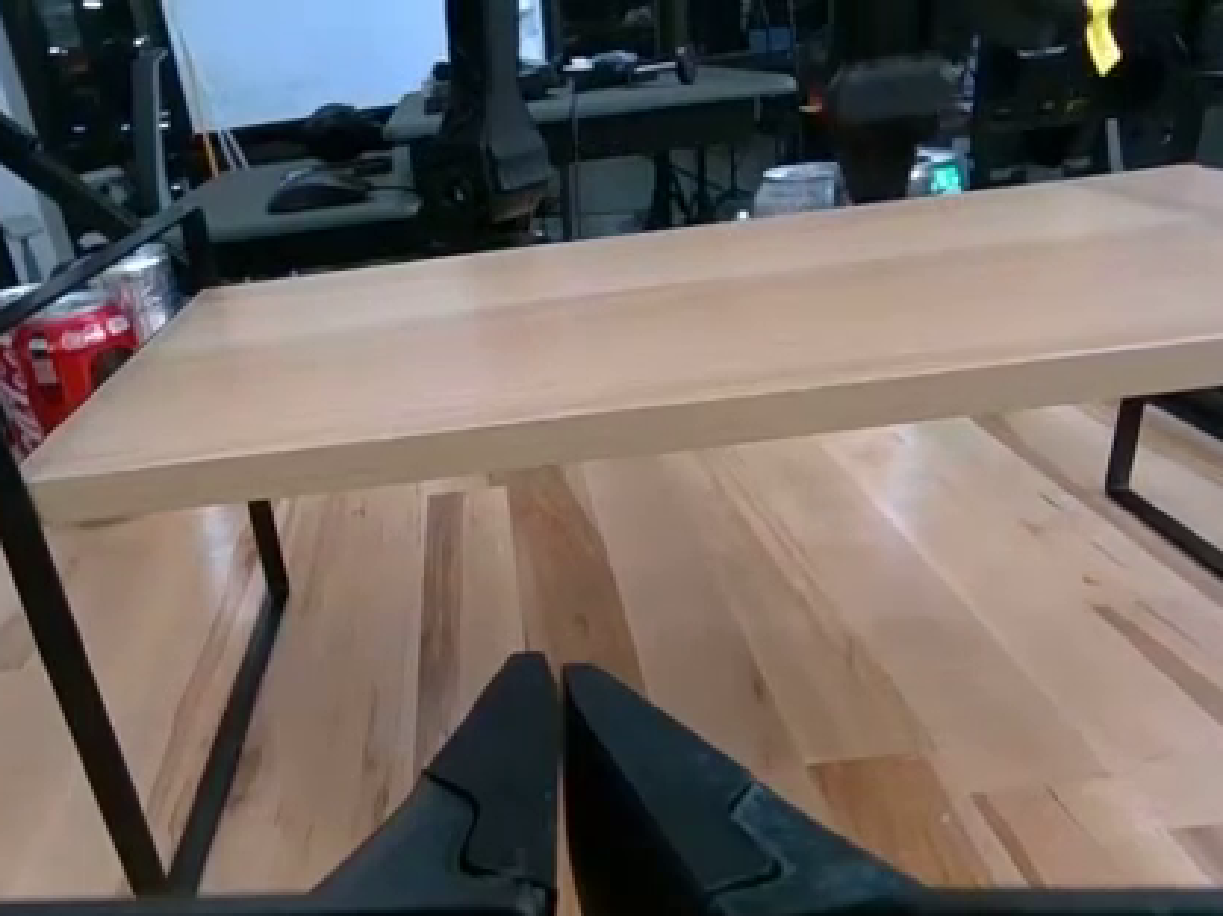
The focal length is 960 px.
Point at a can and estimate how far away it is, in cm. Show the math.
Position in the image: (72, 343)
Edges: (28, 383), (114, 307)
Span in pixels = √((114 − 28)² + (383 − 307)²) = 115 px
Physical span ≈ 6.2 cm
Depth = focal length × physical span / span in pixels = 960 × 6.2 / 115 = 51.8 cm
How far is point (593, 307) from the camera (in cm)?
29.3
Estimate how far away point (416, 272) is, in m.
0.370
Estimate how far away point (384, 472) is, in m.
0.220
